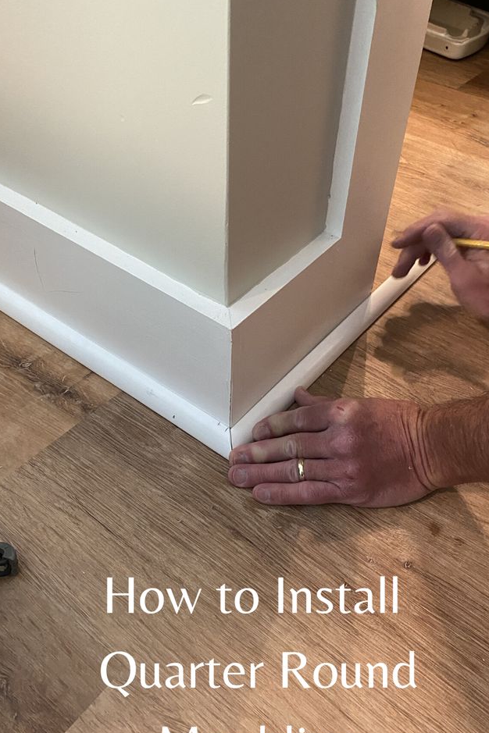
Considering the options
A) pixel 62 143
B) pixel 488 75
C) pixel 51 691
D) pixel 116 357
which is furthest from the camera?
pixel 488 75

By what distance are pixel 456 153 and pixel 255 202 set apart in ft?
2.51

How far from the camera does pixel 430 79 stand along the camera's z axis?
1.44m

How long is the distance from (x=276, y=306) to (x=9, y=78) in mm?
353

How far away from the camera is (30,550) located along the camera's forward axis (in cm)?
65

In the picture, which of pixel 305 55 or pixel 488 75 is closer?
pixel 305 55

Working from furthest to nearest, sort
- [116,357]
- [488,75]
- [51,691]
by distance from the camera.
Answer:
[488,75], [116,357], [51,691]

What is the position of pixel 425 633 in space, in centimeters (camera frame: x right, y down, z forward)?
(17, 25, 60)

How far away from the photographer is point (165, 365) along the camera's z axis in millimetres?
744

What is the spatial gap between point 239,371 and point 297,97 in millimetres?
266

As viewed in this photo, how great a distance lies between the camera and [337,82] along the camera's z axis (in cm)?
62

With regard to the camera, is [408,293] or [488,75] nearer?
[408,293]

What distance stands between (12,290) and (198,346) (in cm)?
35

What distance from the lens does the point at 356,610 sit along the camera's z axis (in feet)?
2.01

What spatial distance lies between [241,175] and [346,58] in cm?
17

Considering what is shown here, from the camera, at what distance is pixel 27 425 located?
0.76 m

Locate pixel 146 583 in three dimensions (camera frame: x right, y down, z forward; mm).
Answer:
(-94, 208, 625)

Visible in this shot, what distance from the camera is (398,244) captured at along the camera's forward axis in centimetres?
83

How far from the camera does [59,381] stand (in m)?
0.82

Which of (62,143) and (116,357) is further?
(116,357)

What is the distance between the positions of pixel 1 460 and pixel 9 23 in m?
0.44

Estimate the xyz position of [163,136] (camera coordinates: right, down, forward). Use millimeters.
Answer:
(-68, -194, 562)

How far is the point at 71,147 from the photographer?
0.66 metres
